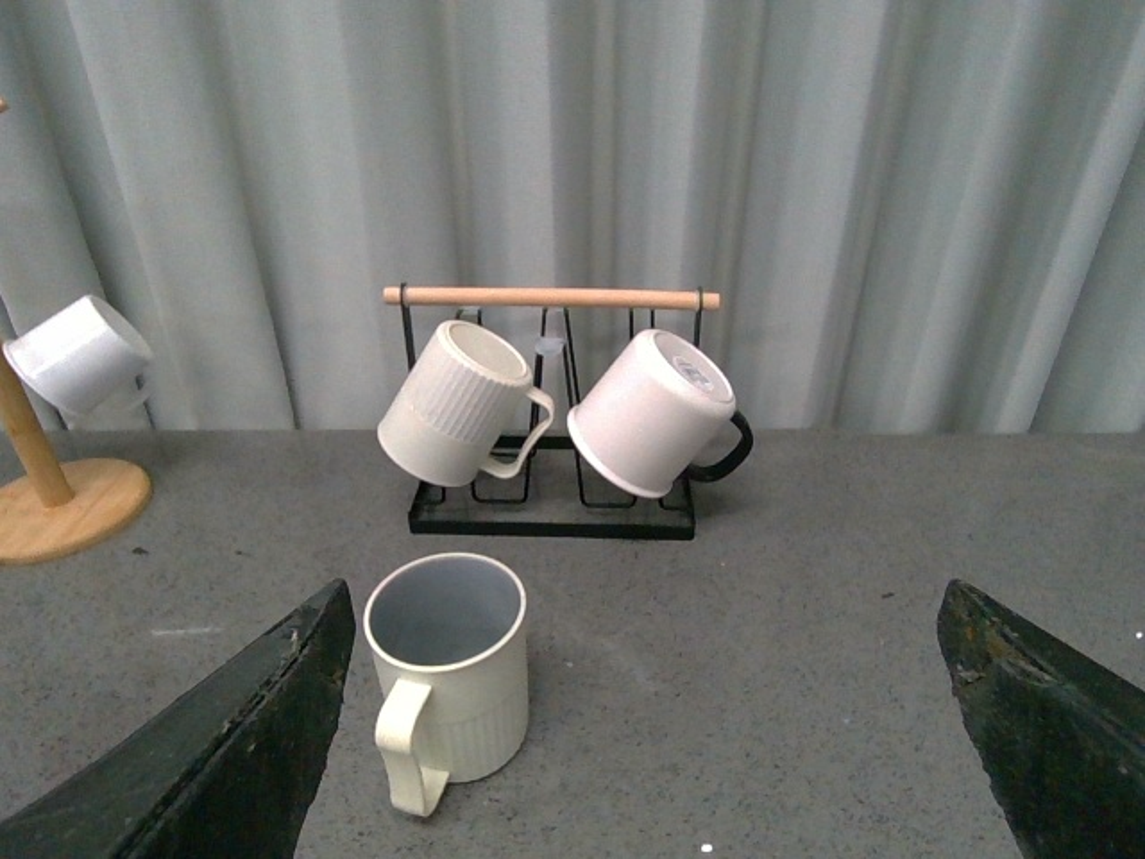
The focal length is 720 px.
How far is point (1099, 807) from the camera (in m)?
0.073
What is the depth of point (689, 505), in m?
0.585
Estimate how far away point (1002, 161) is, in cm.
58.4
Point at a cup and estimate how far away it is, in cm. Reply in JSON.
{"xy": [446, 677], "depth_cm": 32.8}
